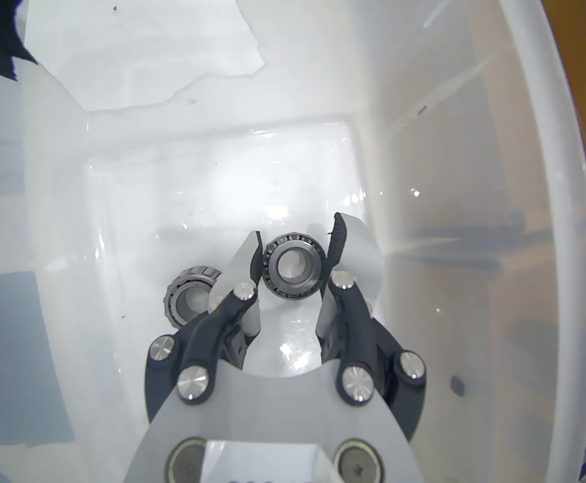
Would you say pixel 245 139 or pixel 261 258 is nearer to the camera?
pixel 261 258

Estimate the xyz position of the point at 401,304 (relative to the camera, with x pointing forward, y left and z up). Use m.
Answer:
(0.130, -0.070, -0.045)

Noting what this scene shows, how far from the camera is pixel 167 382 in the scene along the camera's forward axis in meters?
0.062

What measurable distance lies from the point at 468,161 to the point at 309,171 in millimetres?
83

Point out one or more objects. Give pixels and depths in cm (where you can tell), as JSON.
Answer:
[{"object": "clear bin", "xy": [458, 182]}, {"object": "bearing", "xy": [296, 274], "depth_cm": 13.1}]

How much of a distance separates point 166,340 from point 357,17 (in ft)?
0.679

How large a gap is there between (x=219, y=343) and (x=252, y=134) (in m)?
0.117

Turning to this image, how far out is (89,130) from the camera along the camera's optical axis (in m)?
0.125

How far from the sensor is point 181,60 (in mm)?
133

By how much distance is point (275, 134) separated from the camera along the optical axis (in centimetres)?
13.7

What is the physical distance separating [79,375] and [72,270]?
67 millimetres

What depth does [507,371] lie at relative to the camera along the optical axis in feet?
0.226

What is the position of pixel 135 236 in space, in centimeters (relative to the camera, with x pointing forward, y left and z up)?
(13.0, 9.0, -0.4)

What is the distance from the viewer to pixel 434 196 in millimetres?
93

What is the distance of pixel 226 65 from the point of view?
13.5cm

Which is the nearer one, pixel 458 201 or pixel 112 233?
pixel 458 201

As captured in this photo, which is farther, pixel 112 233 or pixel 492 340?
pixel 112 233

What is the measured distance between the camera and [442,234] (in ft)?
0.299
